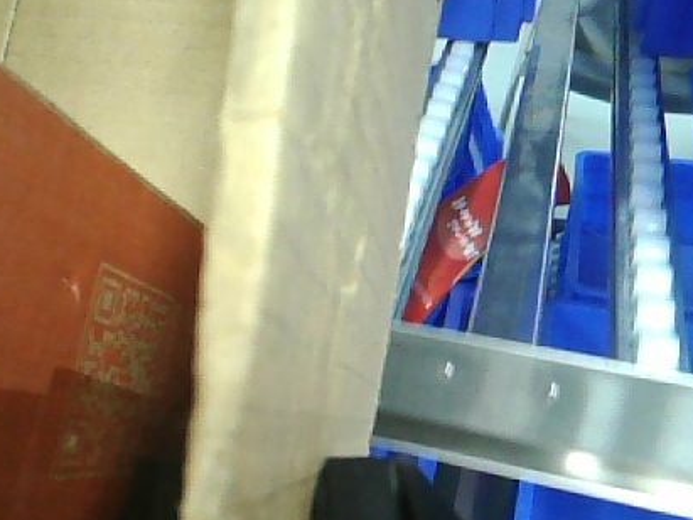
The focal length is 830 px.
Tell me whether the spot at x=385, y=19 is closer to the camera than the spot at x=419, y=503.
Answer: No
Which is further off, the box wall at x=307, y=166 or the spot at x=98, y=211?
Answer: The spot at x=98, y=211
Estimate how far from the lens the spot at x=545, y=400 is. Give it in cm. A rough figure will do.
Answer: Around 46 cm
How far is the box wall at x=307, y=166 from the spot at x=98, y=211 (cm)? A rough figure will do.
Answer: Around 4 cm
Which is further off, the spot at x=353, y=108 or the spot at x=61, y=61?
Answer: The spot at x=61, y=61
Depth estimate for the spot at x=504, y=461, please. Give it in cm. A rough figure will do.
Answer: Around 47 cm
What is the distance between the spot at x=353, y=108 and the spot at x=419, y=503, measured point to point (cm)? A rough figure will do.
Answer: Around 5 cm
